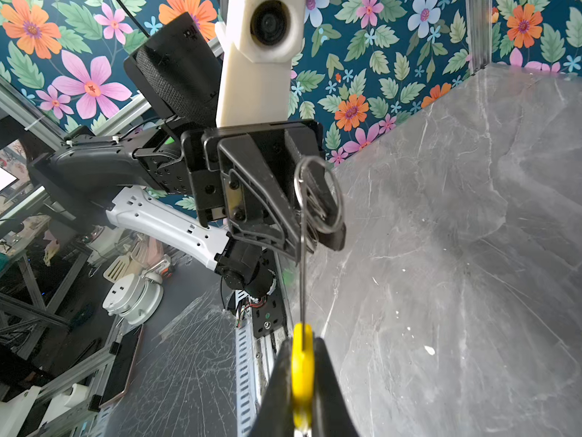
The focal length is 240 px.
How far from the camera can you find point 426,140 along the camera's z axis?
574mm

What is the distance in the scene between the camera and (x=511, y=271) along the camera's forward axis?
1.094ft

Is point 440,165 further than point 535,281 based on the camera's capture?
Yes

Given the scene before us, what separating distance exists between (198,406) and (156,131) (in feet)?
1.479

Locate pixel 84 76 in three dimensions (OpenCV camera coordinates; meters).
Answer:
(-0.447, -0.290, 0.543)

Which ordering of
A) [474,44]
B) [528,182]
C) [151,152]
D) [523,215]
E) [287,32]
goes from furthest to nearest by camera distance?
[474,44]
[528,182]
[523,215]
[151,152]
[287,32]

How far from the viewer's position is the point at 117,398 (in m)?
0.578

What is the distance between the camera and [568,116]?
0.424 meters

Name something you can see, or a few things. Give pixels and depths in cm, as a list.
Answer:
- sleeve (302, 363): 7.2 cm

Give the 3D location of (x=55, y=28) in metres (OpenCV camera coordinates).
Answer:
(-0.463, -0.350, 0.492)

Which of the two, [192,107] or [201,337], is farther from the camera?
[201,337]

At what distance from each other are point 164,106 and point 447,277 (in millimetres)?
427

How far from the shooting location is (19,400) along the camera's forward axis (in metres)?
0.702

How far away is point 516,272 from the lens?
1.083 feet

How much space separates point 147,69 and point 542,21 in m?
0.772

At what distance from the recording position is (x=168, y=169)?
25.5 cm

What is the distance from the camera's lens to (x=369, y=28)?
23.29 inches

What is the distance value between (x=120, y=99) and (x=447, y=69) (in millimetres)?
868
